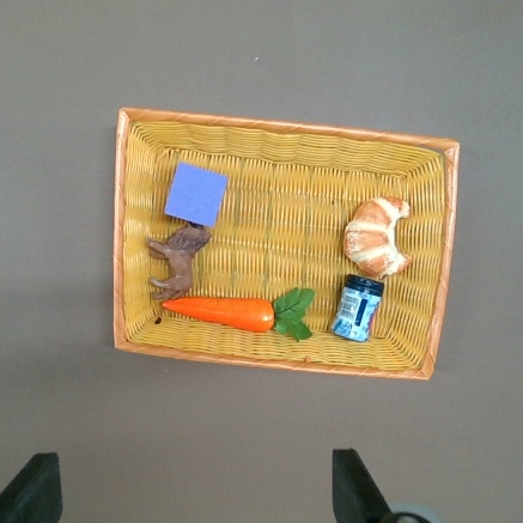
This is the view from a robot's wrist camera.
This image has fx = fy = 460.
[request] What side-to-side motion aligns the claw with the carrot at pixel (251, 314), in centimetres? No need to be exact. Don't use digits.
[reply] four centimetres to the right
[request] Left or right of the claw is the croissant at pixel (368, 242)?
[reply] right
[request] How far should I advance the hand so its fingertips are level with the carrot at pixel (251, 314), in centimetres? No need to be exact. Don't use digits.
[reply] forty-two centimetres
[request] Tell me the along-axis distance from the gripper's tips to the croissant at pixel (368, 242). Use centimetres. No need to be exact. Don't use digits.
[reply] forty centimetres
